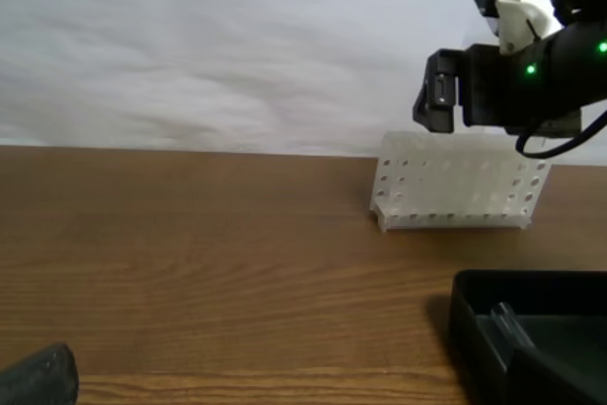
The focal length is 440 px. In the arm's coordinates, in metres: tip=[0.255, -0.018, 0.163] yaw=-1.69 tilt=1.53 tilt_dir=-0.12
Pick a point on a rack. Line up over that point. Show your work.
Rack: at (459, 188)
Spot straight below the gripper: below the image
Error right in the image ≈ 0.181 m
Error up in the image ≈ 0.357 m
Image right, in the arm's axes = (cos(yaw), sin(yaw)) = (cos(-1.69), sin(-1.69)) = (-0.119, -0.993)
Image up, in the arm's axes = (-sin(yaw), cos(yaw)) = (0.993, -0.119)
Move = error right × image right + error up × image up = 0.181 × (-0.119, -0.993) + 0.357 × (0.993, -0.119) = (0.333, -0.222) m
New position = tip + move = (0.255, -0.018) + (0.333, -0.222) = (0.588, -0.240) m
Distance to move = √(0.333² + (-0.222)²) = 0.400 m
Lined up to begin with (within 0.02 m)? 0.400 ≥ 0.02, so no
